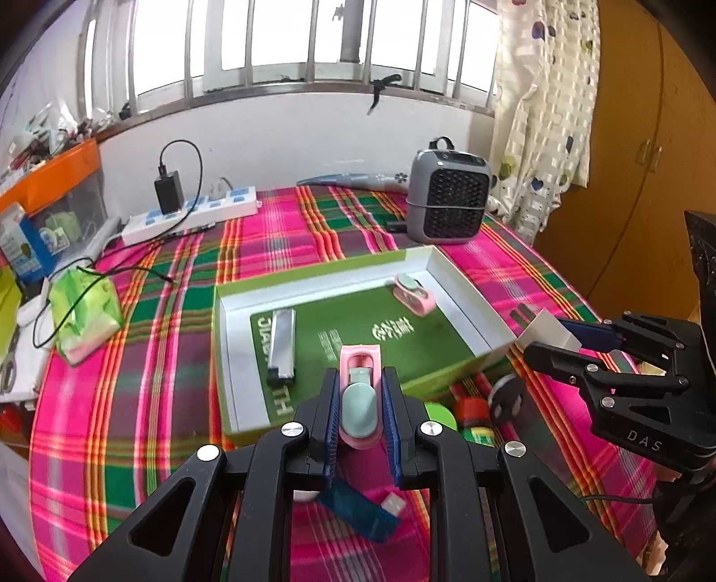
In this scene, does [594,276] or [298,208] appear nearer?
[298,208]

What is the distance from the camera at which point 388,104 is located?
55.4cm

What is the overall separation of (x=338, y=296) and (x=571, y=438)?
0.274 meters

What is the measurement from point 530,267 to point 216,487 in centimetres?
44.7

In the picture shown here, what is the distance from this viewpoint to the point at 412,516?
0.462 feet

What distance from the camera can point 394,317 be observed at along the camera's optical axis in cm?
26.8

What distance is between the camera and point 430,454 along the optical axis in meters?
0.070

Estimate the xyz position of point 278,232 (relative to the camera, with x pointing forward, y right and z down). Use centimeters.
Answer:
(37.8, -11.4, -10.5)

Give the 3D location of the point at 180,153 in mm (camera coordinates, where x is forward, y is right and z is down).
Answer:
(459, -399, -340)

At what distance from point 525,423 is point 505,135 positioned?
0.684 m

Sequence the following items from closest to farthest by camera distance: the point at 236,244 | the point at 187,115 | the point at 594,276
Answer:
the point at 236,244 → the point at 187,115 → the point at 594,276

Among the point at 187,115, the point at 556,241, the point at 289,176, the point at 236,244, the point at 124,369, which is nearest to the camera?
the point at 124,369

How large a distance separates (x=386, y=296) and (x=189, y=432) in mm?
226

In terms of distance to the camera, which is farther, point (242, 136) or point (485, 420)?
point (242, 136)

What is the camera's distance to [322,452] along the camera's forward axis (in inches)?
2.74

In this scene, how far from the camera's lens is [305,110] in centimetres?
50.8

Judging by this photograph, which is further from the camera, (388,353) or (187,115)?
(187,115)

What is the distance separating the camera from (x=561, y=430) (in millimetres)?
181

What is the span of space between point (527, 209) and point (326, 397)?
1.052m

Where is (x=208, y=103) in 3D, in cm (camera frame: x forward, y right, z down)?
(41.3, -32.2, -43.5)

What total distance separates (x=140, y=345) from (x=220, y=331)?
0.107 meters

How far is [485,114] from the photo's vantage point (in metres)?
0.636

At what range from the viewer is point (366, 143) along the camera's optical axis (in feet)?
2.004
